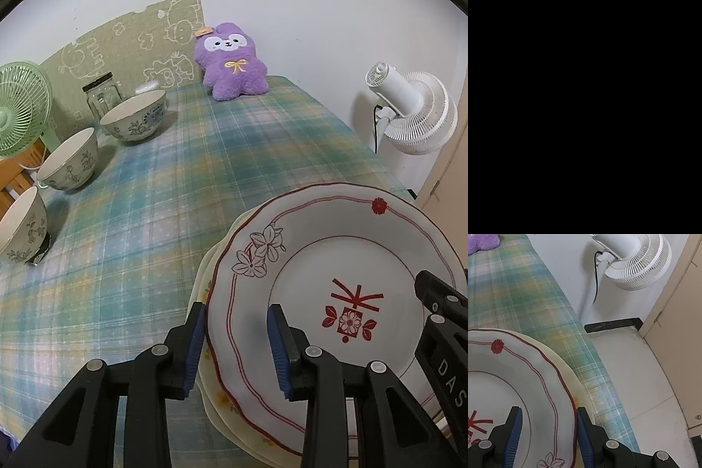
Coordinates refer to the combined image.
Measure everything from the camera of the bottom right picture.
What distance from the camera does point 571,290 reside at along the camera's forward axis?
2.654 ft

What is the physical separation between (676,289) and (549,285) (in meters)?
0.94

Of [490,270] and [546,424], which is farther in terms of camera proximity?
[490,270]

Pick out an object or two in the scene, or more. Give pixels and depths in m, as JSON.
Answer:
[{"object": "white standing fan", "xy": [629, 252], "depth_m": 0.494}, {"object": "red flower motif", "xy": [497, 346], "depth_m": 0.134}]

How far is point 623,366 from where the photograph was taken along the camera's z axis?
1126 mm

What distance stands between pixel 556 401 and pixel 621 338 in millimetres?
1180

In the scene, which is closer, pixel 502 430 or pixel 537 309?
pixel 502 430

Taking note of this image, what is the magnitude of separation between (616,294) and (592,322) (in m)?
0.26

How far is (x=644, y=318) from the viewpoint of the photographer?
124.4 cm

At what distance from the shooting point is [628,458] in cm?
6.8

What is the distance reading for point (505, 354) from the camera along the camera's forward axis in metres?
0.13

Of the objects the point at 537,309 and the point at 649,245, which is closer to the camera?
the point at 537,309

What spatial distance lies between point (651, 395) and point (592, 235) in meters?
0.97

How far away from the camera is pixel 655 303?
1101mm

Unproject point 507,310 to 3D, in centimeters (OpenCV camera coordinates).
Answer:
(-11.1, -6.2, 22.8)

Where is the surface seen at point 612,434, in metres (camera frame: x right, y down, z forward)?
(0.032, 0.084, 0.162)

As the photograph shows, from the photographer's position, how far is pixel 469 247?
0.997 feet

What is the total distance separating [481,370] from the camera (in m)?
0.14
